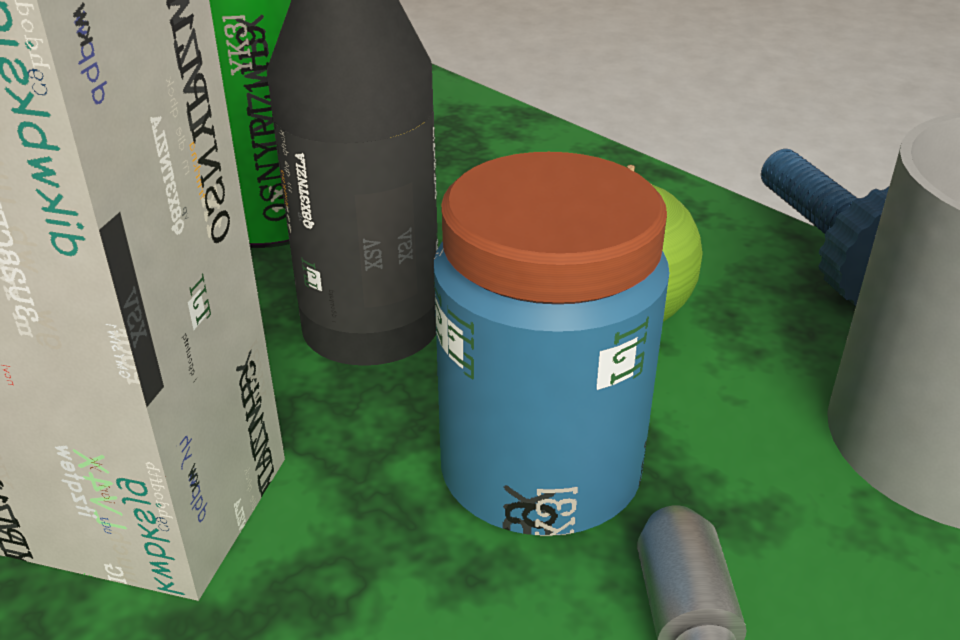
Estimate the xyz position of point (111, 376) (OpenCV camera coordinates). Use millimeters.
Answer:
(-87, 13, 225)

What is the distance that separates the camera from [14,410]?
24.2 centimetres

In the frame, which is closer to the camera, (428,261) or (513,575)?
(513,575)

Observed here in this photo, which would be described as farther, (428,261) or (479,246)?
(428,261)

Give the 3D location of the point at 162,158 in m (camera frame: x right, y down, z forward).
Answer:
(-0.073, -0.037, 0.219)

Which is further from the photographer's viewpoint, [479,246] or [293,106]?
[293,106]

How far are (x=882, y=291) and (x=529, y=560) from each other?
0.132 meters

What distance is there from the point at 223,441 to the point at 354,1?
137mm

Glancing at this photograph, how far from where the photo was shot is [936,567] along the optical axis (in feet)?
0.921

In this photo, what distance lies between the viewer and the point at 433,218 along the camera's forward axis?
34.5 cm

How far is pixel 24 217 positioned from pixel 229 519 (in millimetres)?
115

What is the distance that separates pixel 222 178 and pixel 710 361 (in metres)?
0.197

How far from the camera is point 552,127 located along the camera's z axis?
53.0 cm

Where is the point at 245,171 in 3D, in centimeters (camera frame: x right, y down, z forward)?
(-9.8, -6.2, 40.0)

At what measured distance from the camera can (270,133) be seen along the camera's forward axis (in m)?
0.393

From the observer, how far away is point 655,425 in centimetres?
33.1

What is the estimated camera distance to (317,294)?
0.345m

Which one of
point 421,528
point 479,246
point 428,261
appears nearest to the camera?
point 479,246

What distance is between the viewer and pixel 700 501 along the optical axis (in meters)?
0.302

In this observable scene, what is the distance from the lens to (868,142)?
2.255m

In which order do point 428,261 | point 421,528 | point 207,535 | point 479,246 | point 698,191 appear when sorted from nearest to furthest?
1. point 479,246
2. point 207,535
3. point 421,528
4. point 428,261
5. point 698,191

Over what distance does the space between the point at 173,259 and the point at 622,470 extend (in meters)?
0.138

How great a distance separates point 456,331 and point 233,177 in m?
0.072
